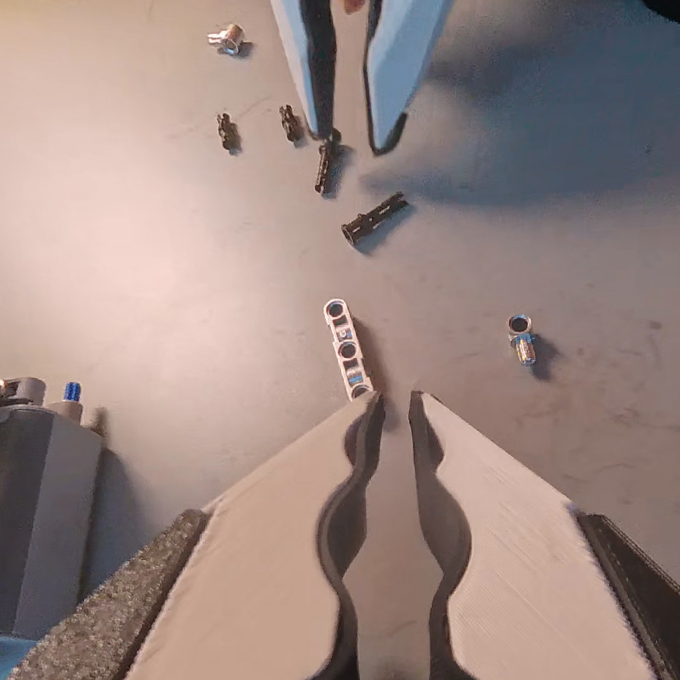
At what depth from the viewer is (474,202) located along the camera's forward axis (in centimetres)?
20.9

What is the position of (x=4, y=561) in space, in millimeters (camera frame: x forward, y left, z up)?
(157, 87, -60)

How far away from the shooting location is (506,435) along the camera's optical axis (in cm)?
16.2

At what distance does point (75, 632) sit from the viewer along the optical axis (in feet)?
0.243

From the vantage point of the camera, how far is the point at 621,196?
19.2 cm

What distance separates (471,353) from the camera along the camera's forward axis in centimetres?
17.9

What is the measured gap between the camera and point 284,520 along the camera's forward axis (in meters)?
0.093

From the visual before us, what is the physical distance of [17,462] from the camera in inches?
6.74

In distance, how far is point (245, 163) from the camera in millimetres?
253

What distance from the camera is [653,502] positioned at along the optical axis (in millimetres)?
139
